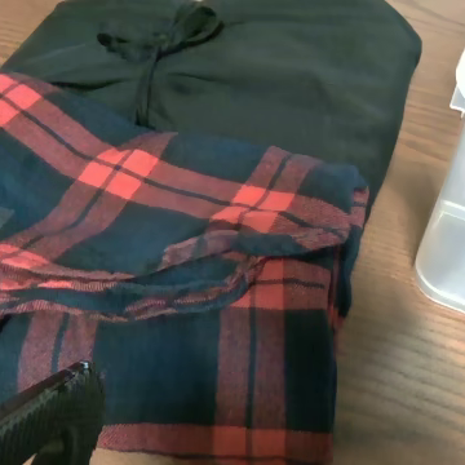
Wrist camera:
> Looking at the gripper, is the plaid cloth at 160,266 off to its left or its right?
left
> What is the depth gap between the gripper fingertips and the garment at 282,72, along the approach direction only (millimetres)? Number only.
218
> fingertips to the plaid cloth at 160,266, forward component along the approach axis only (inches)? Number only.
3.6
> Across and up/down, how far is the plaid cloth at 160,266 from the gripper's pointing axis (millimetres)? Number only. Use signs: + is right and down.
[-60, 25]
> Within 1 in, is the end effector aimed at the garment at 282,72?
no
